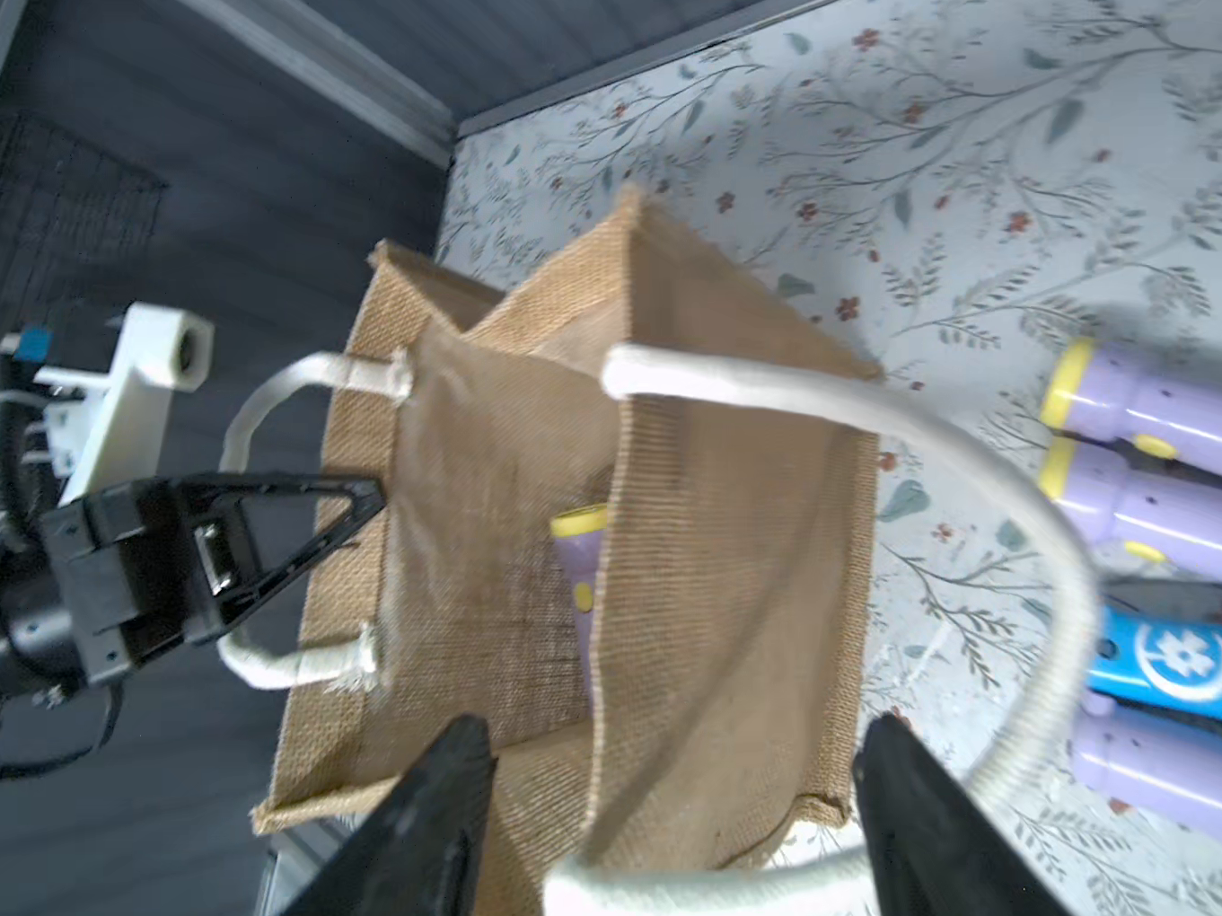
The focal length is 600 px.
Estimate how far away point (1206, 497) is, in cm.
26.2
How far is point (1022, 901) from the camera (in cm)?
6.3
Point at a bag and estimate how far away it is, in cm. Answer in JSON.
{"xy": [716, 739], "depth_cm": 21.1}
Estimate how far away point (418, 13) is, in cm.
62.6
